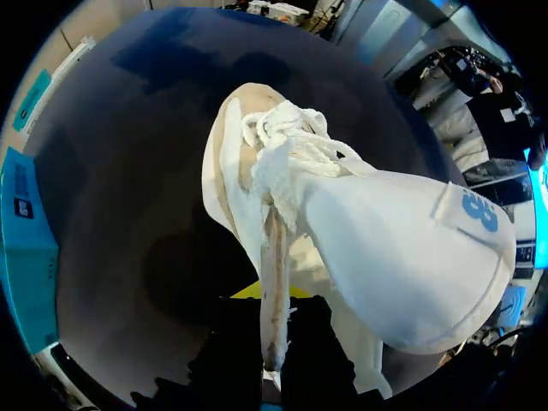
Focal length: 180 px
The distance between the lens and the spot at pixel (180, 288) is 0.17 m.
Of the spot at pixel (185, 124) and the spot at pixel (137, 257), the camera is closer to the spot at pixel (137, 257).
Of the pair the spot at pixel (329, 102) and the spot at pixel (187, 265), the one farther out is the spot at pixel (329, 102).
Relative to the camera, the spot at pixel (170, 135) sits at a depth of 0.18 m.
The camera's distance to the spot at pixel (290, 86) comes out to 0.22 m.
